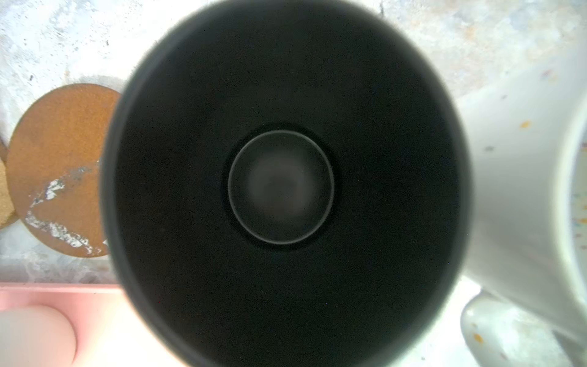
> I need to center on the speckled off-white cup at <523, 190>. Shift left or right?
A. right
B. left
A.
